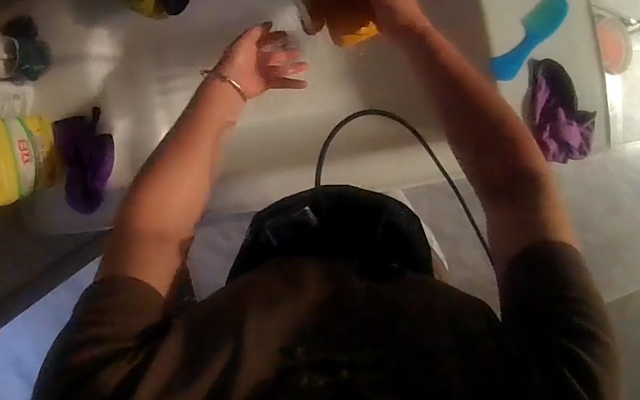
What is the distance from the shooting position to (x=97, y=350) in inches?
8.27

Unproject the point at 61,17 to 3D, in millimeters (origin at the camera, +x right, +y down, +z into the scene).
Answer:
(-459, -332, 527)

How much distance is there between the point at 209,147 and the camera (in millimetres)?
434

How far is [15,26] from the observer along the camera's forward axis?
1.630 feet

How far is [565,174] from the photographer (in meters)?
1.618

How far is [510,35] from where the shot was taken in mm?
544

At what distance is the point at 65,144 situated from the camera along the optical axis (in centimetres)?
57.8

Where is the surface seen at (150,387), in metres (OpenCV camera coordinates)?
(-0.095, 0.114, 0.194)

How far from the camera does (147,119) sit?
2.210 feet

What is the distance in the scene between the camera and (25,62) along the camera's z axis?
1.657 feet

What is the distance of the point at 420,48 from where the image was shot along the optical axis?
408 millimetres

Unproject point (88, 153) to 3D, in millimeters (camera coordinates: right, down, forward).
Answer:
(-400, -78, 586)
